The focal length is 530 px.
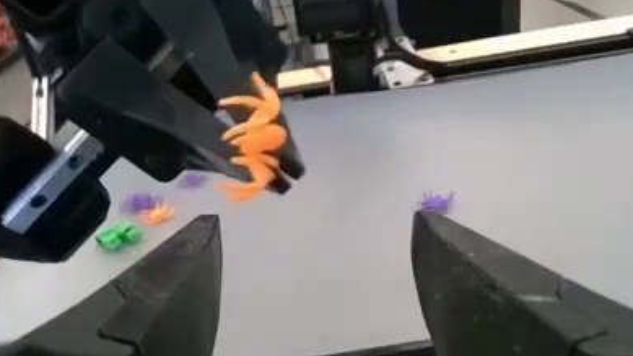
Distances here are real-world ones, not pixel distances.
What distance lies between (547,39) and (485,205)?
13.77 inches

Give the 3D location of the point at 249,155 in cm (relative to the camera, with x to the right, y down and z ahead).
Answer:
(-1.8, -0.6, 14.1)

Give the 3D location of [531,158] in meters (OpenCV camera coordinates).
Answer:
(0.183, -0.018, 0.475)

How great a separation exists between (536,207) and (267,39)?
31.2cm

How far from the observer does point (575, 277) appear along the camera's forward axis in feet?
1.15

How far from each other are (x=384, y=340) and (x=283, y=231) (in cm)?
13.9

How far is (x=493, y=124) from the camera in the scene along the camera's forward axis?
53.6cm

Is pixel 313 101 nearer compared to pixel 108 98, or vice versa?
pixel 108 98

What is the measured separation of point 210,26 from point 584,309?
123mm

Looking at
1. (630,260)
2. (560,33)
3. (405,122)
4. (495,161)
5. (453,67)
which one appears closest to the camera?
(630,260)

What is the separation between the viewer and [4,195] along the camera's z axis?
0.17 meters

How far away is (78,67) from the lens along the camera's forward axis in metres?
0.15

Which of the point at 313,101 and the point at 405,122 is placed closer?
the point at 405,122

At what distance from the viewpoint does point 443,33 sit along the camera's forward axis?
7.840 ft

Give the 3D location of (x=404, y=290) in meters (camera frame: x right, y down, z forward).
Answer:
(0.057, 0.074, 0.362)

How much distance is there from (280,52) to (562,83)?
1.633 ft

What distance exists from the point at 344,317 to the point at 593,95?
1.236 ft

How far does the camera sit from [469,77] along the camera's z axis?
644 mm

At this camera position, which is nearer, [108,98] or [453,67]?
[108,98]

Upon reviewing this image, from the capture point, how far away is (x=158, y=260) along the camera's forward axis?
0.259 feet

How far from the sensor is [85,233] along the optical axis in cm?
20.0

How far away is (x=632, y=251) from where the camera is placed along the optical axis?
363 mm

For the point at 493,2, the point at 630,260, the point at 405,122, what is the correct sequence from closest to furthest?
the point at 630,260
the point at 405,122
the point at 493,2
